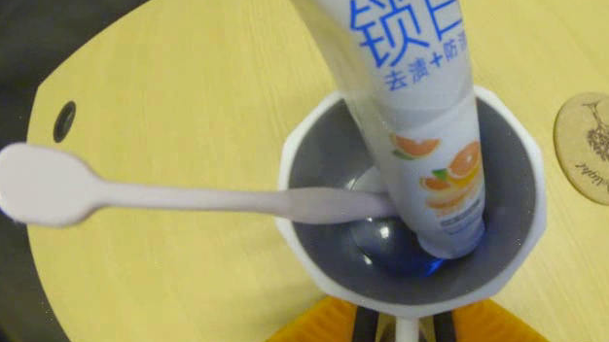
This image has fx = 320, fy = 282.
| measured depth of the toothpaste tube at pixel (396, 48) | 0.046 m |
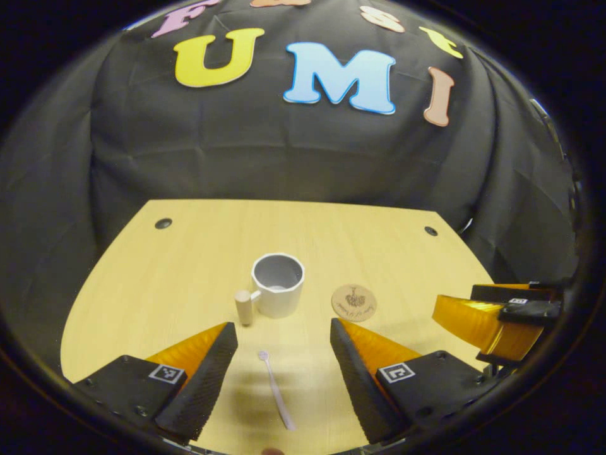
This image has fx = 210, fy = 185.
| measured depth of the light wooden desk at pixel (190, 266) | 0.399 m |
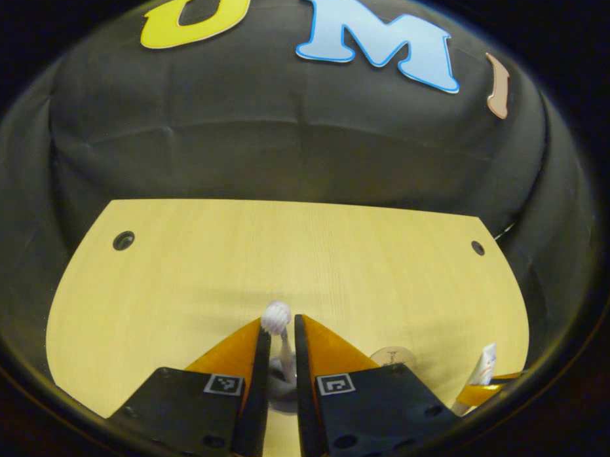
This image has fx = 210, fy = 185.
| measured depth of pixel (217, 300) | 0.281 m |
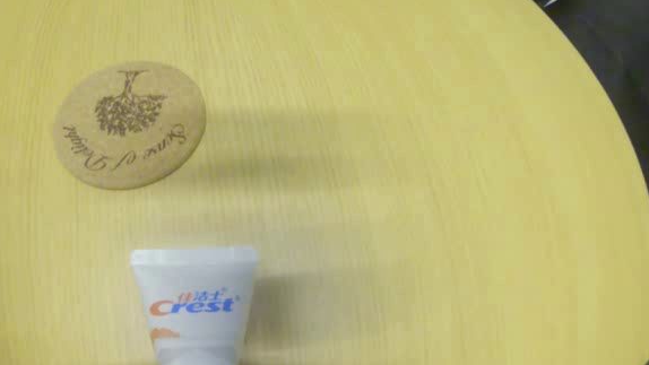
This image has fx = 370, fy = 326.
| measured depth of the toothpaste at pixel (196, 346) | 0.105 m |
